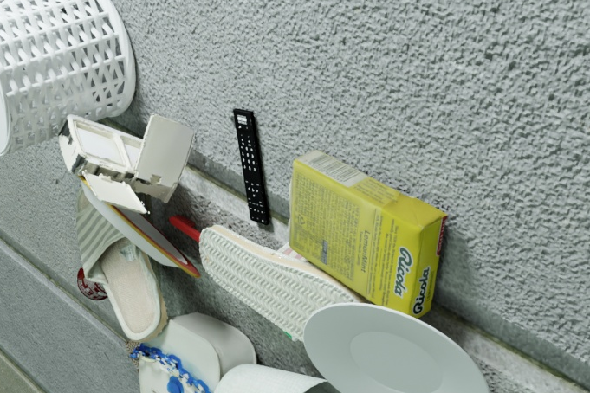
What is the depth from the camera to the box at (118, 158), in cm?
95.8
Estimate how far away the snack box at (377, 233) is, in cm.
81.3
